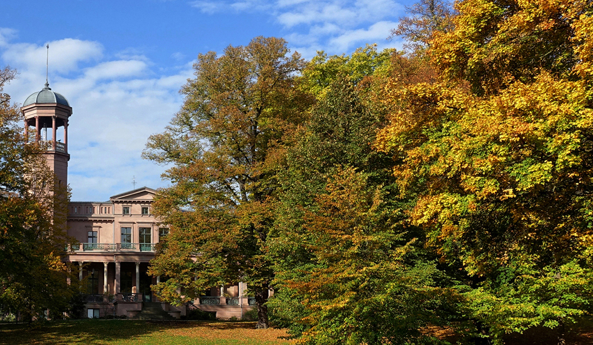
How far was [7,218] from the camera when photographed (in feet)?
95.6

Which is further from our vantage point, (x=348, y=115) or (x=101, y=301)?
(x=101, y=301)

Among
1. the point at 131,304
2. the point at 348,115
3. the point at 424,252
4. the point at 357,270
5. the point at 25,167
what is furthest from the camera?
the point at 131,304

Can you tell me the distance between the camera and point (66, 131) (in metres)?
51.8

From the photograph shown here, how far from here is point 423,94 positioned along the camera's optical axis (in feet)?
59.8

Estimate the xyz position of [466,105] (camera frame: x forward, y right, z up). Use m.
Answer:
(16.96, 5.19, 2.06)

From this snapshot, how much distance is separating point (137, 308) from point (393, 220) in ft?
102

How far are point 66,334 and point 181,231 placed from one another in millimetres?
9149

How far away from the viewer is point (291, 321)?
23336 millimetres

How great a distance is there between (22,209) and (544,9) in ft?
89.0

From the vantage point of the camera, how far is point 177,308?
47.6 meters

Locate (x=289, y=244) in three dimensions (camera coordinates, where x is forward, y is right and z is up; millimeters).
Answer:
(24144, -296, -3148)

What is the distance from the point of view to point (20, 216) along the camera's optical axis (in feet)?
100

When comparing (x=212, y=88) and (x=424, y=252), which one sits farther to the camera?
(x=212, y=88)

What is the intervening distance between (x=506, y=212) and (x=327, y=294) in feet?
19.5

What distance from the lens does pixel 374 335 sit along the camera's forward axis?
16.4 meters

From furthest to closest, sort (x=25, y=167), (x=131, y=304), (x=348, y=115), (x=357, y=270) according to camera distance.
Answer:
(x=131, y=304) → (x=25, y=167) → (x=348, y=115) → (x=357, y=270)

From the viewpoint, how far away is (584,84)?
45.1 ft

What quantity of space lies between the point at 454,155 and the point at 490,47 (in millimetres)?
3781

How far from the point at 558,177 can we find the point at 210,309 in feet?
126

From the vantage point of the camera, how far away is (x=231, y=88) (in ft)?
120

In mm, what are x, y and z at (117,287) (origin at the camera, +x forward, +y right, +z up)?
(50254, -16486, -10609)

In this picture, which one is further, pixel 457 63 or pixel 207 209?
pixel 207 209
